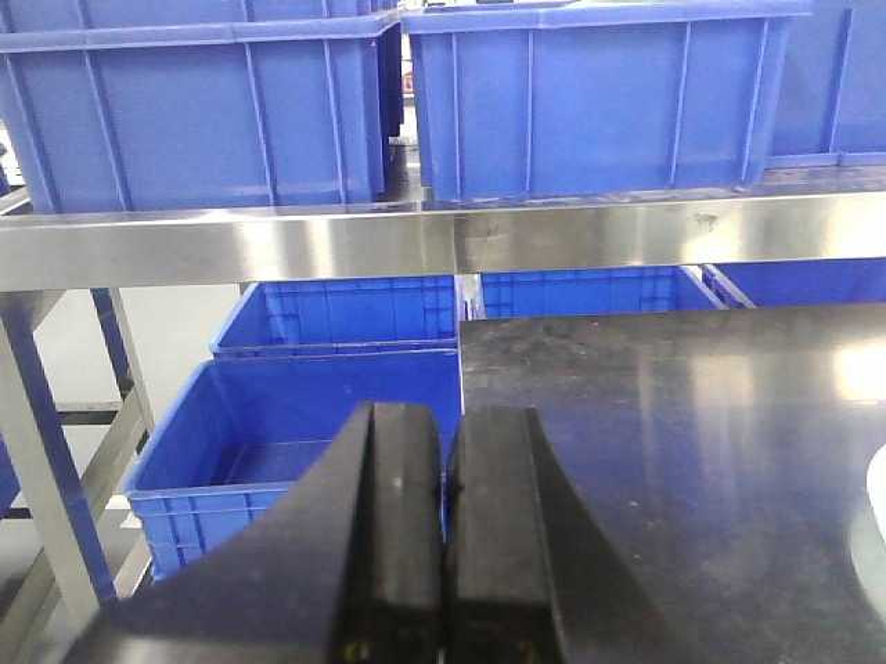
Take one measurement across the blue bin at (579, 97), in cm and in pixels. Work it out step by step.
Physical size ≈ 32.7 cm
Opposite edges: (416, 105), (777, 88)
Apparent size = √((777 - 416)² + (105 - 88)²) = 361 px
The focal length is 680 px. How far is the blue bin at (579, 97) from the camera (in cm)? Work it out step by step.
Depth = focal length · physical size / apparent size = 680 · 32.7 / 361 = 61.6 cm
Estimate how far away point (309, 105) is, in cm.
59.9
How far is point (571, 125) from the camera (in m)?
0.64
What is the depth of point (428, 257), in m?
0.60
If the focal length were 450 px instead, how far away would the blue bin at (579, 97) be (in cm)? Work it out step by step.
Depth = focal length · physical size / apparent size = 450 · 32.7 / 361 = 40.8 cm
